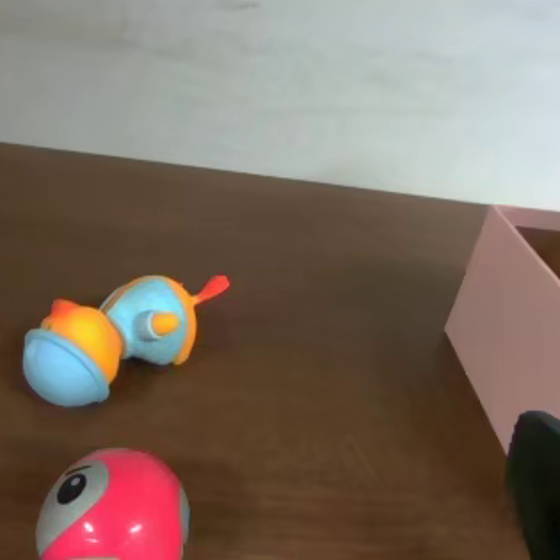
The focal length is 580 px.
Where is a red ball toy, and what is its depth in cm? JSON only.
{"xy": [112, 504], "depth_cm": 21.3}
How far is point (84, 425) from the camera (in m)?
0.311
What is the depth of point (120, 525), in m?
0.209
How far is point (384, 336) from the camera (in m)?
0.407
